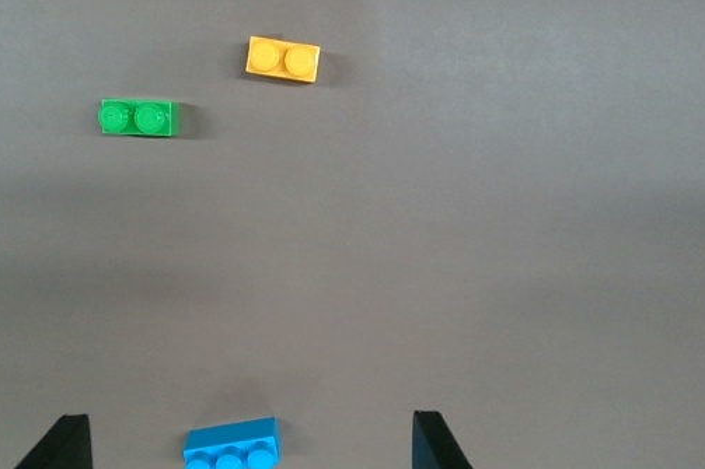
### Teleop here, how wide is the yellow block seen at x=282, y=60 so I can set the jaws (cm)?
Looks like 3.3 cm.

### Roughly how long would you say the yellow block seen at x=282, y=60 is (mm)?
Looks like 62 mm.

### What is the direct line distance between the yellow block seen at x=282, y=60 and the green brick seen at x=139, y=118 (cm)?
I get 13.5 cm.

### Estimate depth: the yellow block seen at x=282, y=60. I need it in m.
About 0.476 m.

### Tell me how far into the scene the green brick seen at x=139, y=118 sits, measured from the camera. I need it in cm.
47.5 cm, roughly.

